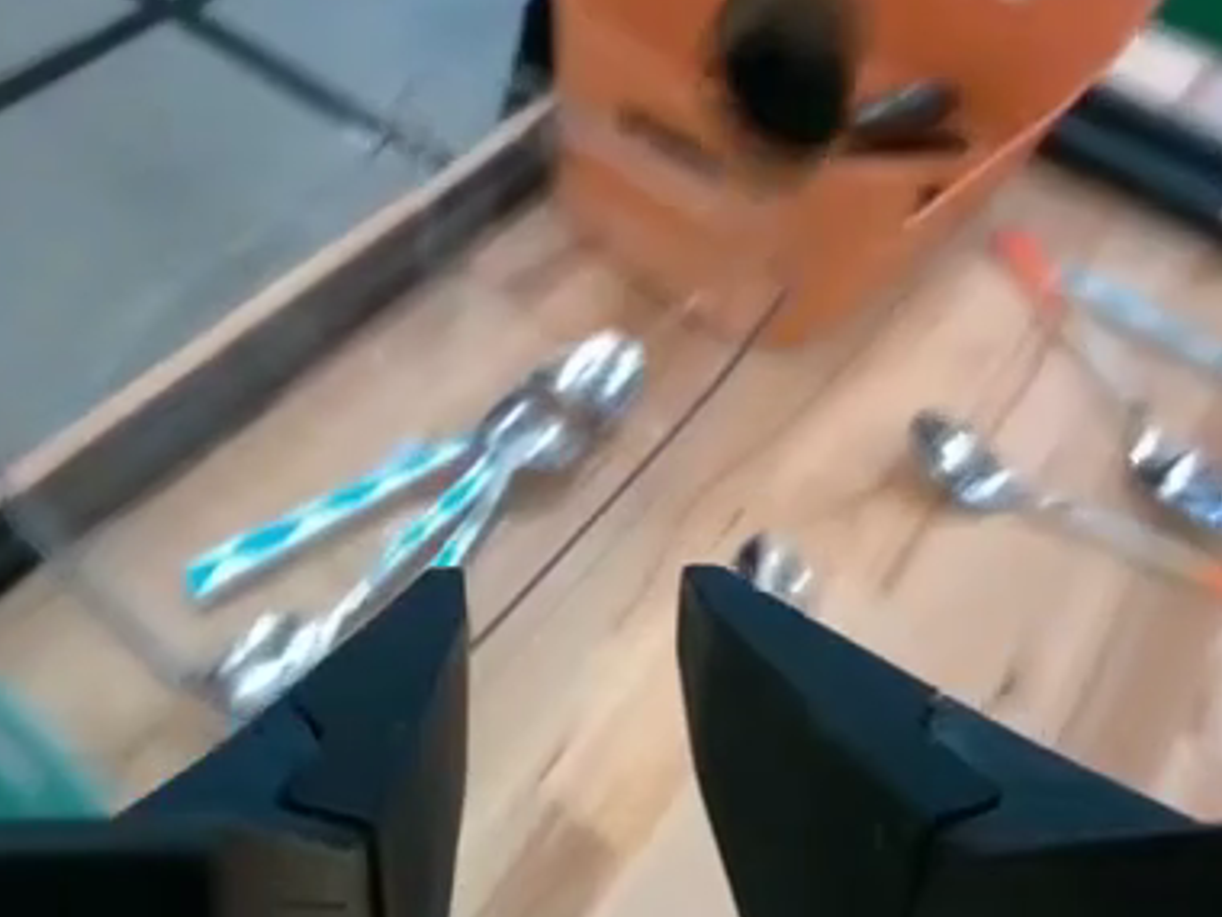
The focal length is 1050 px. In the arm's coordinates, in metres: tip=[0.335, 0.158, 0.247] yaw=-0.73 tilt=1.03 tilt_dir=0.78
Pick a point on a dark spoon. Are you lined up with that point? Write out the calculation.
Dark spoon: at (776, 56)
Going straight down, the gripper lands: below the picture
Offset right in the picture ≈ 0.109 m
Offset up in the picture ≈ 0.292 m
Picture right, in the arm's axes = (cos(yaw), sin(yaw)) = (cos(-0.73), sin(-0.73)) = (0.745, -0.667)
Picture up, in the arm's axes = (-sin(yaw), cos(yaw)) = (0.667, 0.745)
Move = offset right × picture right + offset up × picture up = 0.109 × (0.745, -0.667) + 0.292 × (0.667, 0.745) = (0.276, 0.145) m
Target = tip + move = (0.335, 0.158) + (0.276, 0.145) = (0.611, 0.303) m
Length of the move = √(0.276² + 0.145²) = 0.312 m
Lined up (within 0.02 m)? 0.312 ≥ 0.02, so no
